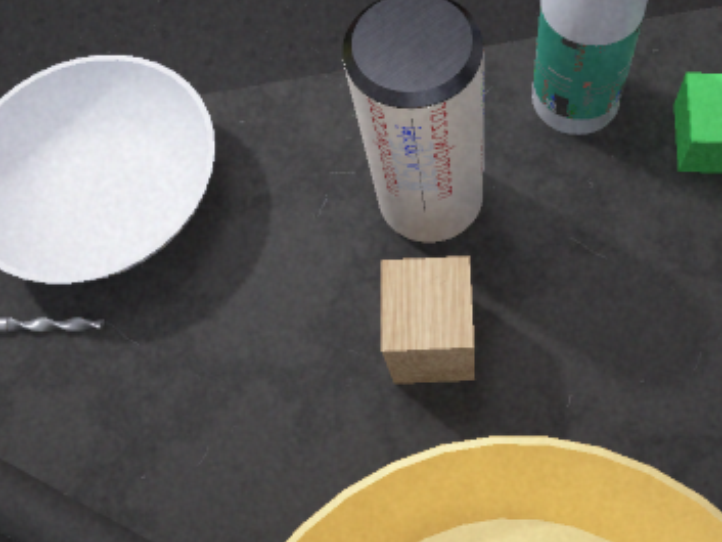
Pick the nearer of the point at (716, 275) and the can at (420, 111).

The can at (420, 111)

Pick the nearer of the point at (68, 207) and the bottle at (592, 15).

The bottle at (592, 15)

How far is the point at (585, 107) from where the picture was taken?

415 mm

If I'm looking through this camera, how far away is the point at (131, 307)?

437 mm

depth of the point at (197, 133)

445 mm

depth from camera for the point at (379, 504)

355 mm

